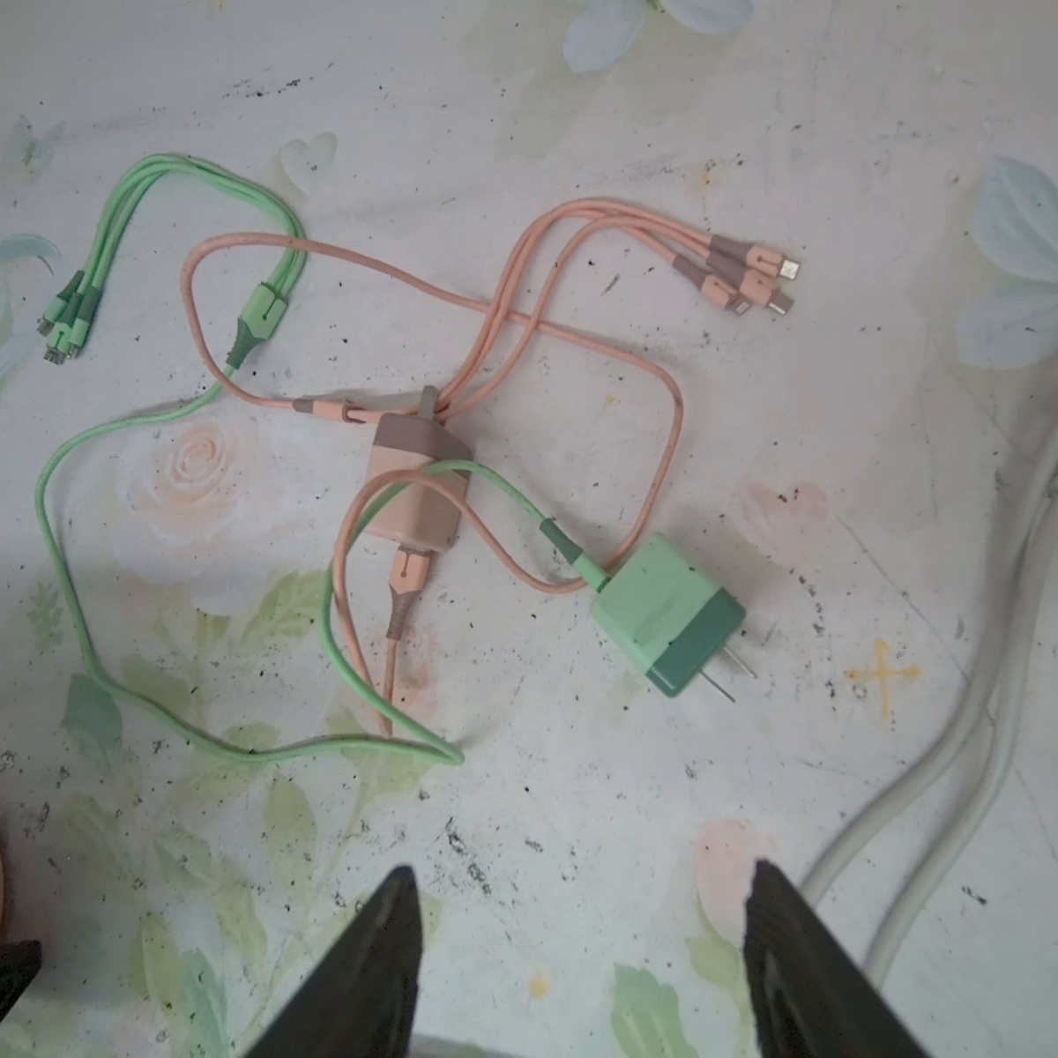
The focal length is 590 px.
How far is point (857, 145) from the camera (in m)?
0.25
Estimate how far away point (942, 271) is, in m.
0.24
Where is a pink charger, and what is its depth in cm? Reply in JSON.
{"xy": [417, 495], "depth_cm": 22.8}
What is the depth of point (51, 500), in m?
0.32
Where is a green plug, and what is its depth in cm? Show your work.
Location: (668, 614)
Endpoints: (623, 566), (710, 658)
Size in the image = sqrt((710 - 623)^2 + (658 - 566)^2) = 127 px
True size ≈ 4.4 cm
Depth = focal length * true size / size in the image = 590 * 4.4 / 127 = 20.4 cm
